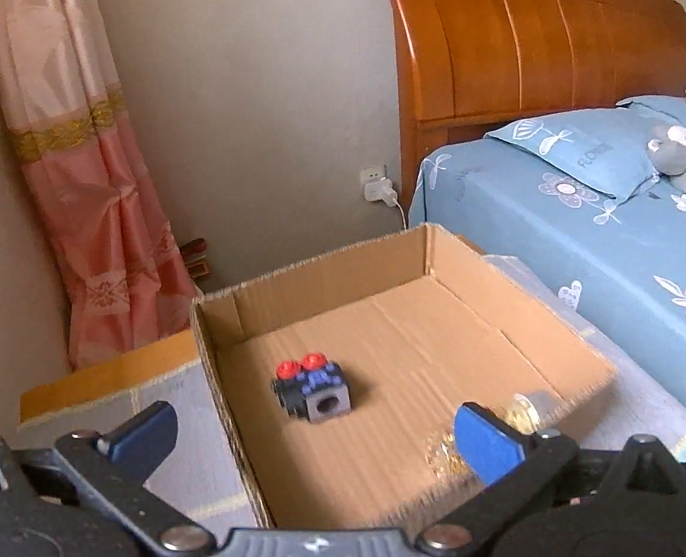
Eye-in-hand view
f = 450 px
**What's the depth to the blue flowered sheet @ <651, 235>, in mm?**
698 mm

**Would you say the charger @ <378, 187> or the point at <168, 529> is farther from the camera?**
The charger @ <378, 187>

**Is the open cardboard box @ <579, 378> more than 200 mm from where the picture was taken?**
Yes

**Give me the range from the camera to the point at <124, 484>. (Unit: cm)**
6.9 cm

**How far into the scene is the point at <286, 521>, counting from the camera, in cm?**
24.7 cm

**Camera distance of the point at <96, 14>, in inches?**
22.8 in

